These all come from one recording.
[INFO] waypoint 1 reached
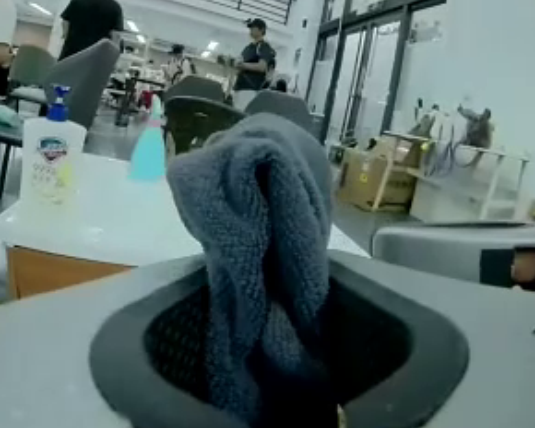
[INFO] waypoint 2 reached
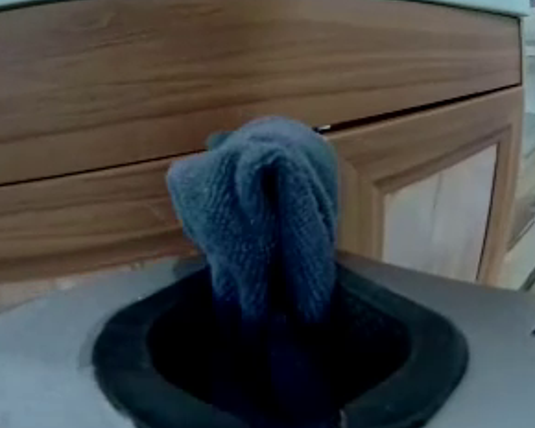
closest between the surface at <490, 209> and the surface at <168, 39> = surface at <168, 39>
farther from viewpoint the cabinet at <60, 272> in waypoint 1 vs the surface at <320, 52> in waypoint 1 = surface at <320, 52> in waypoint 1
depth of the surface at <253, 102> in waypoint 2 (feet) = 0.4
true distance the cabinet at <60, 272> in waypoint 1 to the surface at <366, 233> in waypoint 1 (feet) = 6.5
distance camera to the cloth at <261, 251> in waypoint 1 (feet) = 0.3
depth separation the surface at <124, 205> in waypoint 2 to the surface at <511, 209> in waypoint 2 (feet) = 0.5
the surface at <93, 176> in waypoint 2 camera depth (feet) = 0.4
